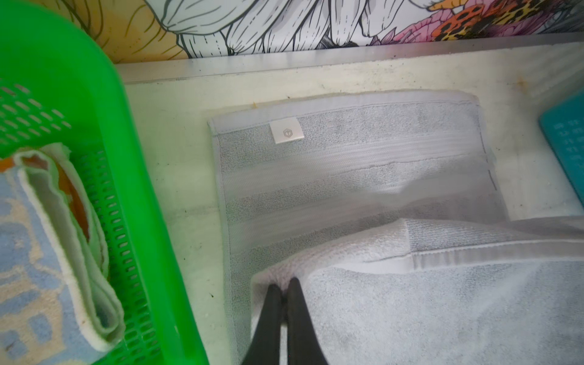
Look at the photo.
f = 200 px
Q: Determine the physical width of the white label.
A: Best guess: 1.3 inches.
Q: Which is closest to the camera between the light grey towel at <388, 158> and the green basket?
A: The green basket is closer to the camera.
